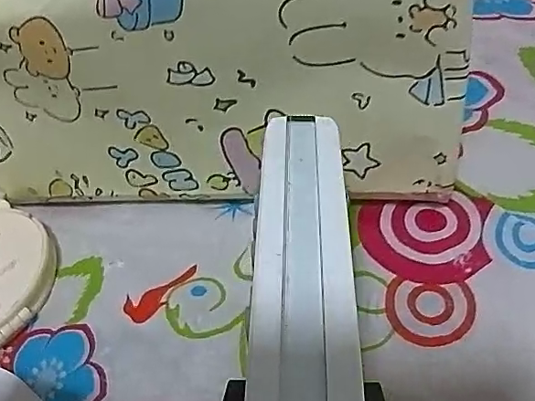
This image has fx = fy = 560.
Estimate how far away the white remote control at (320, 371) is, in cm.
9.6
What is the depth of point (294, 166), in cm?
13.7
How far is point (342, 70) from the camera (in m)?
0.164
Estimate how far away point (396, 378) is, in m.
0.162
